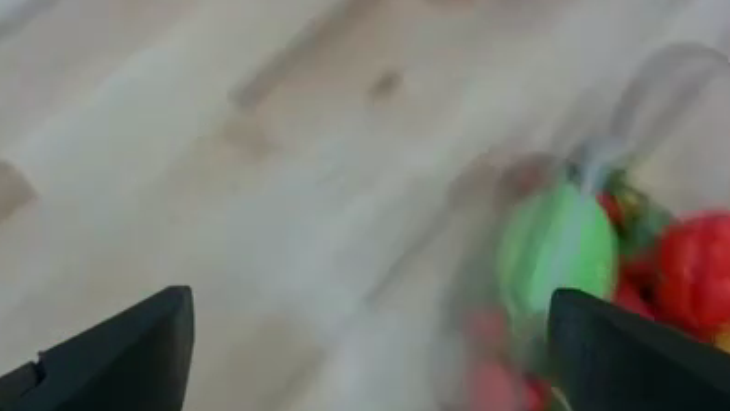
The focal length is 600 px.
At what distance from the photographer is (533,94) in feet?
1.091

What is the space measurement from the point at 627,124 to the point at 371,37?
0.153 metres

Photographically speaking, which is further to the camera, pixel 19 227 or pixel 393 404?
pixel 393 404

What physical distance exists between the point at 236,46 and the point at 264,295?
0.123 m

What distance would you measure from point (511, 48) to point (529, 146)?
0.055m

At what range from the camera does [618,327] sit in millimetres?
90

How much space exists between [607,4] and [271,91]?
0.673ft

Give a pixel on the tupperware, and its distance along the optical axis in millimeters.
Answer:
[684, 111], 357 millimeters

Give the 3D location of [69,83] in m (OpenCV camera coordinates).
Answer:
(-0.139, -0.057, 0.269)

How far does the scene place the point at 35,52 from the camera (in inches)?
10.52

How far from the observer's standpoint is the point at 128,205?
267 millimetres

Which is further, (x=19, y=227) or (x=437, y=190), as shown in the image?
(x=437, y=190)

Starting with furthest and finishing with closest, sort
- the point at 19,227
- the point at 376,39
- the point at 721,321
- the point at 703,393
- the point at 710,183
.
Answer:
the point at 710,183 > the point at 376,39 > the point at 721,321 > the point at 19,227 > the point at 703,393

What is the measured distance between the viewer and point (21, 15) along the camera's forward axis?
0.268 m

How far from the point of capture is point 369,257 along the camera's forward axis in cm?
29.3

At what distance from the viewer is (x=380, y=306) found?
29.0 centimetres

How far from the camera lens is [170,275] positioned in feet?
0.876

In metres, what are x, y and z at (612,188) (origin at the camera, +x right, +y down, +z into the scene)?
(0.124, -0.008, 0.309)
